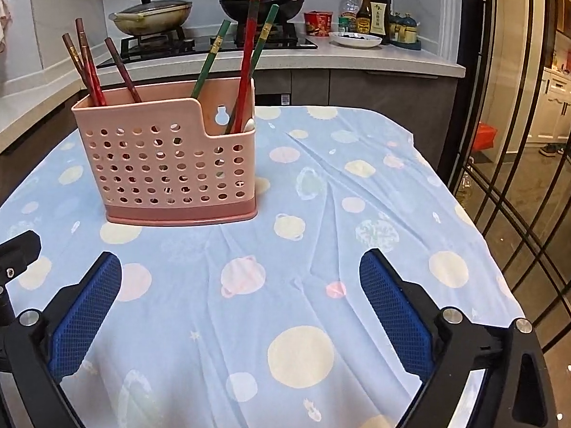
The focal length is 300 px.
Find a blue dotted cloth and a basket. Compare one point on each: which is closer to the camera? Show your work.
Blue dotted cloth: at (240, 348), depth ~ 20.2 cm
Basket: at (163, 160), depth ~ 28.4 cm
Compare the depths: 20.2 < 28.4
Closer: blue dotted cloth
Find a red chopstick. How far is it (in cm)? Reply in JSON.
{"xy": [251, 25], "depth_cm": 24.0}
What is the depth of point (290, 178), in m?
0.39
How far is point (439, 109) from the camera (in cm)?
88.0
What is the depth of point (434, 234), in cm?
28.4
